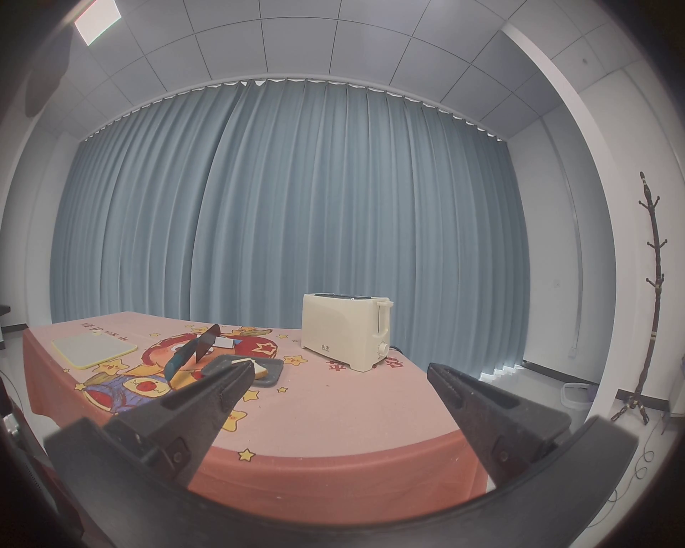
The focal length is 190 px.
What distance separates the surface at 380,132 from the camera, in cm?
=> 134 centimetres
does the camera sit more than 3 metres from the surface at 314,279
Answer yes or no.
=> no
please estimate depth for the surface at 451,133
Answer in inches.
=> 59 inches
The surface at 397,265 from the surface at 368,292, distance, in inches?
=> 12 inches
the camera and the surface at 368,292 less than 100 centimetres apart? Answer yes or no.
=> no
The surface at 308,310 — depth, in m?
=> 0.49 metres
